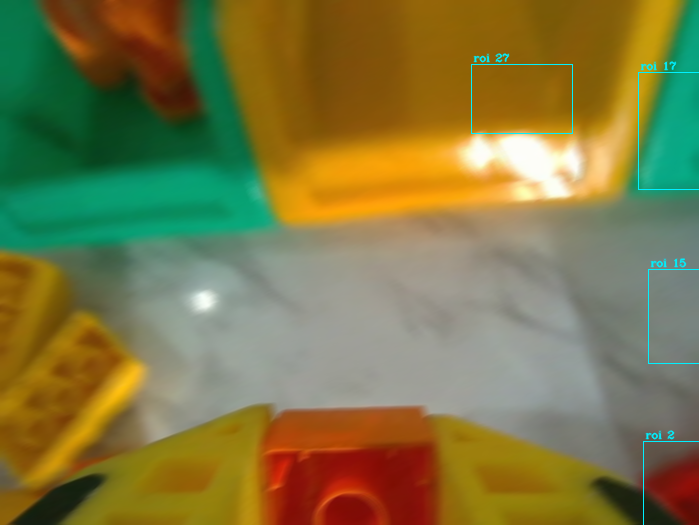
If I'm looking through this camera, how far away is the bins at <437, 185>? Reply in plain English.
0.149 m, roughly.

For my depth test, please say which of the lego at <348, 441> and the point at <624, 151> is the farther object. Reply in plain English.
The point at <624, 151> is farther.

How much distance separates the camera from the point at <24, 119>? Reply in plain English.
Maybe 0.185 m.

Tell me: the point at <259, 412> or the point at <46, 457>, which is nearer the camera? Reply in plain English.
It's the point at <259, 412>.

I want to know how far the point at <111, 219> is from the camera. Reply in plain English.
The depth is 0.169 m.

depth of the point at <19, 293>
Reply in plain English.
I'd estimate 0.186 m.

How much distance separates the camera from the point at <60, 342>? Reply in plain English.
The camera is 0.175 m from the point at <60, 342>.

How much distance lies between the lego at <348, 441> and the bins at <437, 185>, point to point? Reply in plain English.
Close to 0.097 m.

